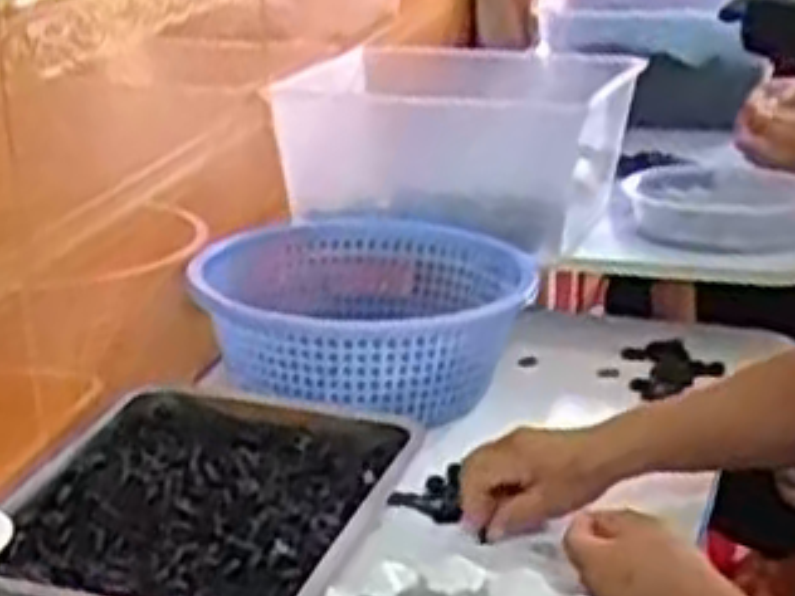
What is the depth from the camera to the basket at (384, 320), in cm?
125.1
